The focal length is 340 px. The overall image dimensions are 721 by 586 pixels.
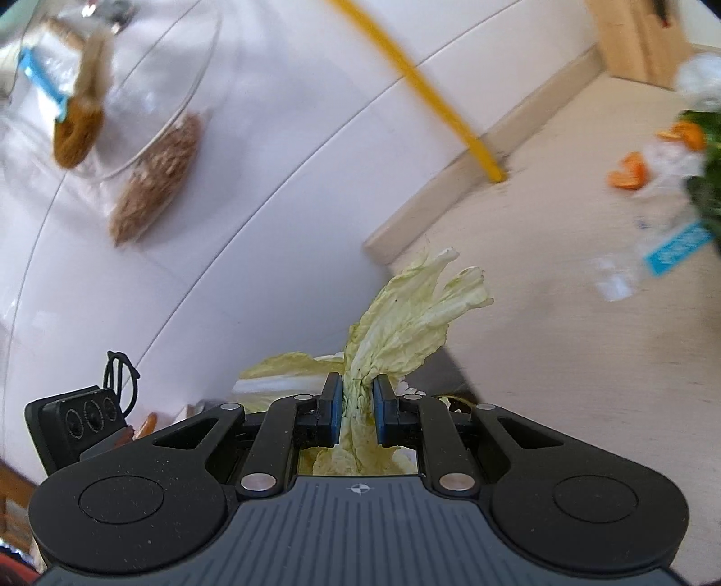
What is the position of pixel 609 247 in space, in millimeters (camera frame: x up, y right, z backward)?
(49, 208, -225)

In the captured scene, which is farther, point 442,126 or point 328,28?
point 442,126

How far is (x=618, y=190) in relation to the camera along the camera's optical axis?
241mm

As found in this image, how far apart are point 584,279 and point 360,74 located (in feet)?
1.075

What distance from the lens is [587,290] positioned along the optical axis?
223mm

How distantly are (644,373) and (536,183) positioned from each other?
0.254m

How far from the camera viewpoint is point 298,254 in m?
0.433

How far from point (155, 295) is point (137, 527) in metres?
0.454

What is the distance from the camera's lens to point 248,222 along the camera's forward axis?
397 millimetres

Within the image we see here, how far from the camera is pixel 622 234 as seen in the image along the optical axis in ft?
0.719

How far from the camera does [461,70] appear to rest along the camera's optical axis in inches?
13.60

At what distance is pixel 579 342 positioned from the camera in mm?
206

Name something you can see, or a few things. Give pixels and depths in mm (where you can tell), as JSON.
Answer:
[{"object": "crumpled cabbage leaf", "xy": [414, 311], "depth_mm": 141}, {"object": "blue label", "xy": [676, 248]}]

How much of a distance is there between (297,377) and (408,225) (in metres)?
0.326

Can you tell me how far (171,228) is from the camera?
0.372m

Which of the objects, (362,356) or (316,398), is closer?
(316,398)

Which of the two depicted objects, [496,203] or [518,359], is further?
[496,203]

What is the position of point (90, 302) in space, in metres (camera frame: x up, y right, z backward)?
(0.005, -0.406, -0.386)
